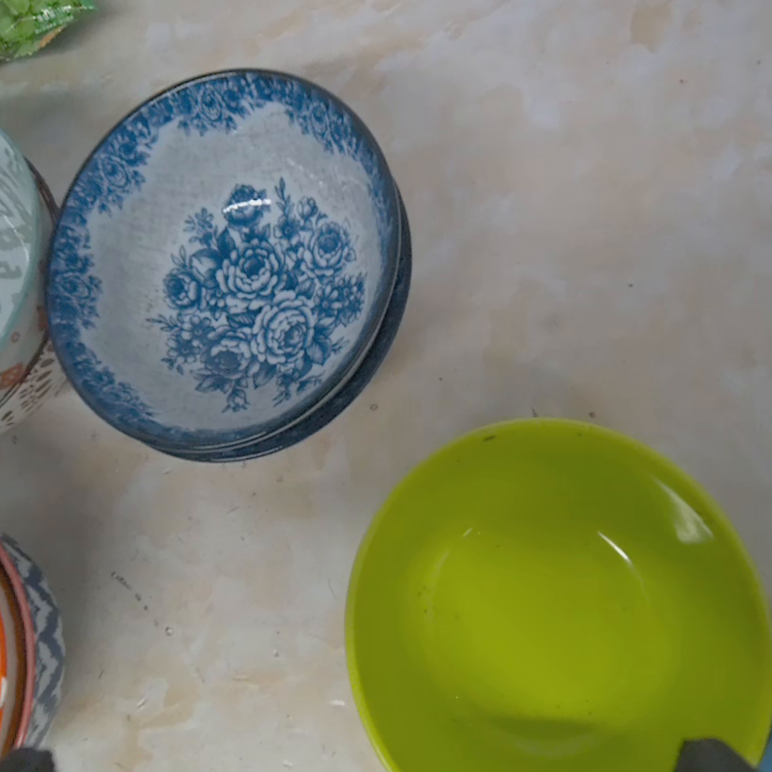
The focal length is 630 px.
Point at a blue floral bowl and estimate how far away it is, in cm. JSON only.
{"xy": [228, 238], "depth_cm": 23.2}
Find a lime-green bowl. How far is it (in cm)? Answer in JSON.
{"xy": [554, 613], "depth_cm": 21.0}
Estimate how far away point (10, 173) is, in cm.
22.6
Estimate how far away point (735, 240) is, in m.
0.23
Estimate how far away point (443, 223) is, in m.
0.25
